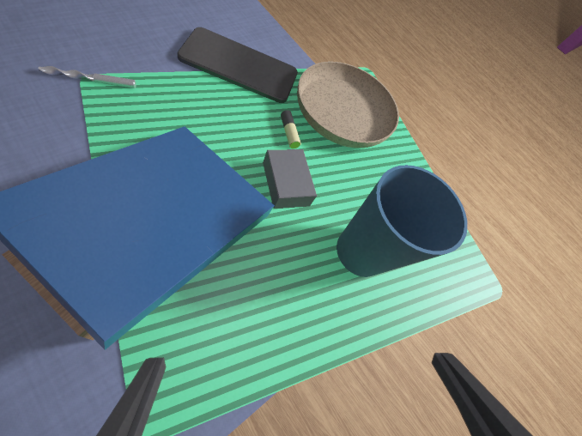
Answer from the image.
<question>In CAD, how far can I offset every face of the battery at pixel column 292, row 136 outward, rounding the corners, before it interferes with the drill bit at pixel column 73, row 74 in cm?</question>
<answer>17.6 centimeters</answer>
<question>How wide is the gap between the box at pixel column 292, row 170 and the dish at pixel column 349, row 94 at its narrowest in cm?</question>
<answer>4.8 centimeters</answer>
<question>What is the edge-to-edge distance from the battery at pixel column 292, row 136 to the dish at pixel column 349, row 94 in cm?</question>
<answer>1.3 centimeters</answer>
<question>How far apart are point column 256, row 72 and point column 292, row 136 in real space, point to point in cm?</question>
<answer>11.6 centimeters</answer>
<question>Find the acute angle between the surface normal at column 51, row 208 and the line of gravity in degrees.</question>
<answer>15°</answer>
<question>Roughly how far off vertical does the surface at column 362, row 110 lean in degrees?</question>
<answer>90°</answer>
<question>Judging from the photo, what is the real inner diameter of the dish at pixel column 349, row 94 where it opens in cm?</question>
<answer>14.1 centimeters</answer>
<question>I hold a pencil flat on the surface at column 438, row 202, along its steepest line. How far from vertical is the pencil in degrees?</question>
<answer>7°</answer>
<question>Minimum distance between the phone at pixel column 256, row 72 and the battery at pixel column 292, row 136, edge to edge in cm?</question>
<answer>2.4 centimeters</answer>
